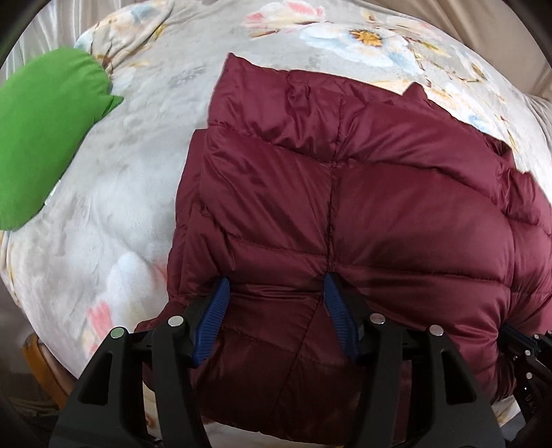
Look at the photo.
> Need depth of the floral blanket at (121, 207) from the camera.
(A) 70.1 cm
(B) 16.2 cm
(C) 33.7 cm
B
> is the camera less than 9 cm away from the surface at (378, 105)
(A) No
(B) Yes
A
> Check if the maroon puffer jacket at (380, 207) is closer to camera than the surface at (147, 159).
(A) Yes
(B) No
A
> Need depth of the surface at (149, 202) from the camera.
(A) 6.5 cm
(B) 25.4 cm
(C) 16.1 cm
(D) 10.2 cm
C
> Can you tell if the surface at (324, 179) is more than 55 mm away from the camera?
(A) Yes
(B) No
A
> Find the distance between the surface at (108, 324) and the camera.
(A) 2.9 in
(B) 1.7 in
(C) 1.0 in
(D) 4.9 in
D
